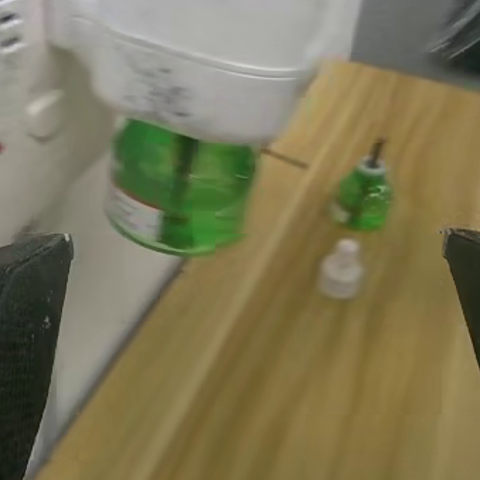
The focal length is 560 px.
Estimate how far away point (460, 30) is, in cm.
12.0
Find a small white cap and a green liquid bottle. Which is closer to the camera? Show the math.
Small white cap: pixel (343, 271), depth ~ 37.5 cm
Green liquid bottle: pixel (361, 207), depth ~ 42.0 cm
Depths: 37.5 < 42.0
Closer: small white cap
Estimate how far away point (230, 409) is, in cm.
31.4
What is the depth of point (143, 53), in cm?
12.3
